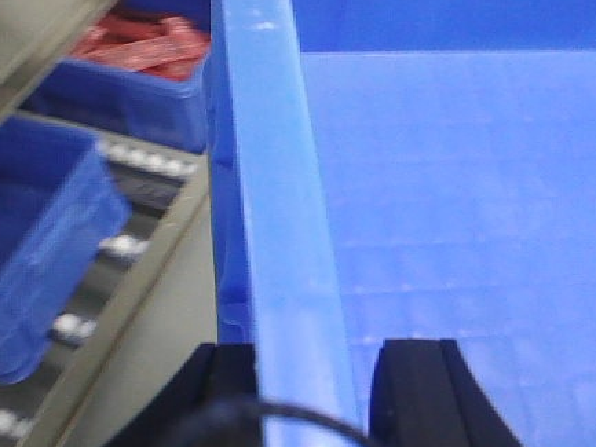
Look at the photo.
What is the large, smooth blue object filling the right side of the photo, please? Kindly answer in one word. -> Bin
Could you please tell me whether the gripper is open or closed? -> It looks open.
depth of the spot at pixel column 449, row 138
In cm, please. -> Roughly 34.4 centimeters.
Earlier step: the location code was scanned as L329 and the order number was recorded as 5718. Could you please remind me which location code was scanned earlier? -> L329
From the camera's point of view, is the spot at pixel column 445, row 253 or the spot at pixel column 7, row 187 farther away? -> The spot at pixel column 7, row 187 is further.
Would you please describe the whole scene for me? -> A large blue bin fills the right side of the view, with its rim running between two dark gripper fingers at the bottom. On the left, more blue bins sit on what looks like a roller conveyor with a metal rail. One bin near the top left holds some red items.
